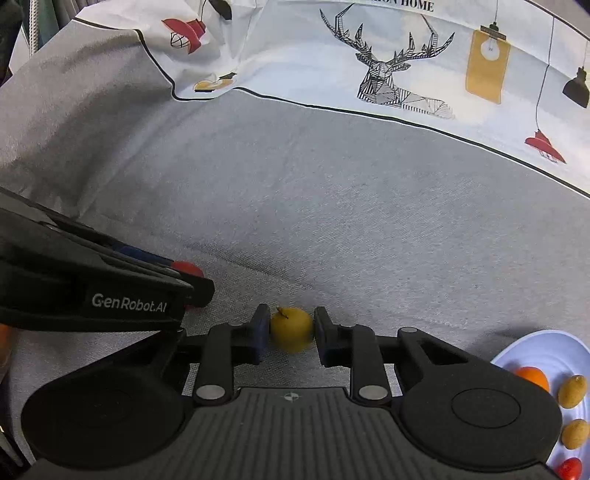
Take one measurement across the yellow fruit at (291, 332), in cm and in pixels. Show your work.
Real size ≈ 2.3 cm
Opposite edges: (291, 307), (291, 353)
Apparent size = 353 - 307 = 46 px
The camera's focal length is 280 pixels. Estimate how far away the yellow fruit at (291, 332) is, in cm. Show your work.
Distance from the camera = focal length * real size / apparent size = 280 * 2.3 / 46 = 14.0 cm
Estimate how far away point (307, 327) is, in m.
0.132
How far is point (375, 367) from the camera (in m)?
0.070
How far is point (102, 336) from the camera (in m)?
0.174
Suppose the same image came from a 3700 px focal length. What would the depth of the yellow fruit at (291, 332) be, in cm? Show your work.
Distance from the camera = focal length * real size / apparent size = 3700 * 2.3 / 46 = 185.0 cm
